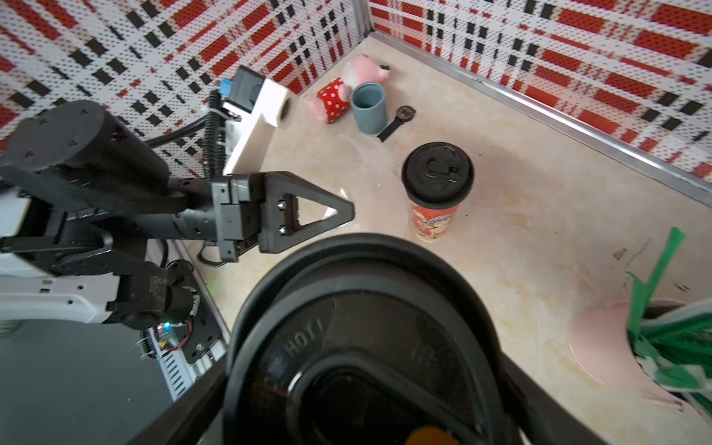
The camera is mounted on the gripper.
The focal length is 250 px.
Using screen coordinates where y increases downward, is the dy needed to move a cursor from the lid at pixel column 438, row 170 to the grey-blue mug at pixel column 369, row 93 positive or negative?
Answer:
negative
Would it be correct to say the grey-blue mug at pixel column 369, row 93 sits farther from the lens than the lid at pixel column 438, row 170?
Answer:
yes
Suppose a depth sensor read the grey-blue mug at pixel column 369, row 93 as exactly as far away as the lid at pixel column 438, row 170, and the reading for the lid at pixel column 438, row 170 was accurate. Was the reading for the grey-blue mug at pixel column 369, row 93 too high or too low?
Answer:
too low
